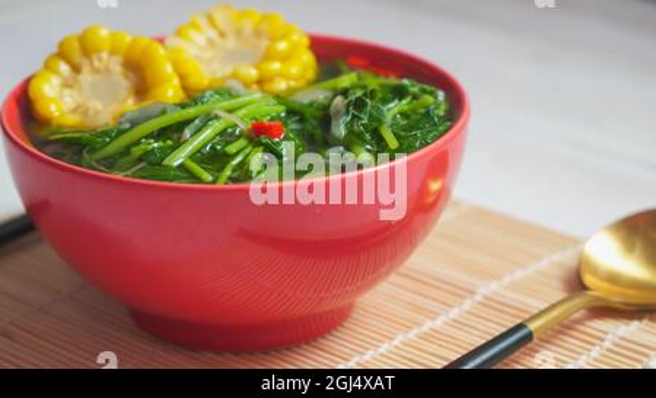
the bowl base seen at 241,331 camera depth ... 45.7 cm
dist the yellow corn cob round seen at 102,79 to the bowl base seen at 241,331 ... 9.3 cm
